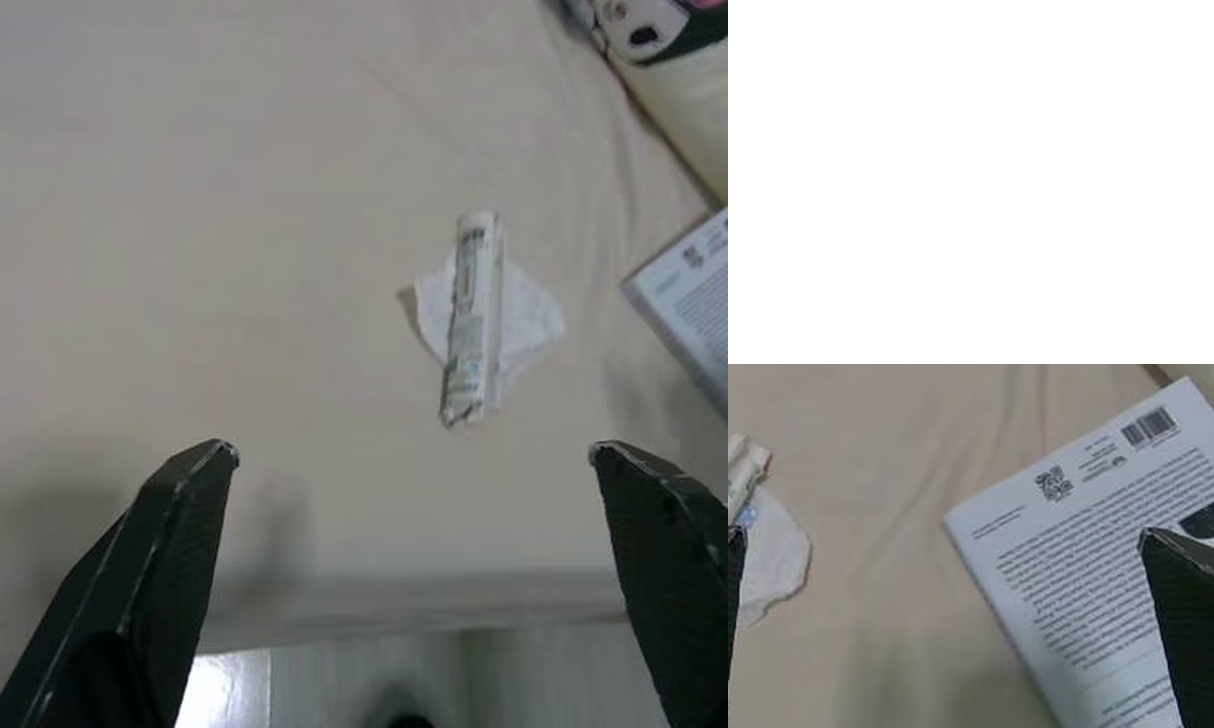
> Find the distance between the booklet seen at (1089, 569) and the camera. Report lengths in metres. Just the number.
0.325
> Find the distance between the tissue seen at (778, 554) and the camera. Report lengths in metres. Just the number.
0.339
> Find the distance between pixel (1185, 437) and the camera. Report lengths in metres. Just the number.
0.347
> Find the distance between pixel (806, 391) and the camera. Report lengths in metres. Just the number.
0.390
